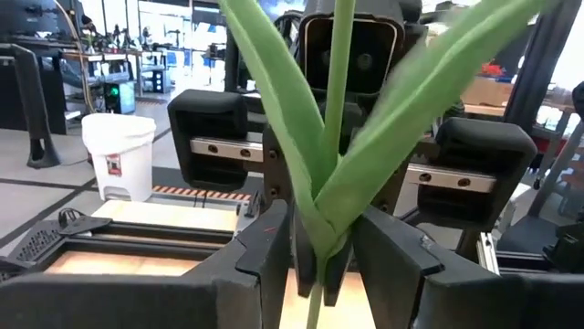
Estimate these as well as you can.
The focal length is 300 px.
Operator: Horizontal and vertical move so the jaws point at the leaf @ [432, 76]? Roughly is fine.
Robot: Needs 2 cm to the right and 5 cm up to point at the leaf @ [432, 76].
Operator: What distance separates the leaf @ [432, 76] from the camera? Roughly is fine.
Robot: Roughly 6 cm.
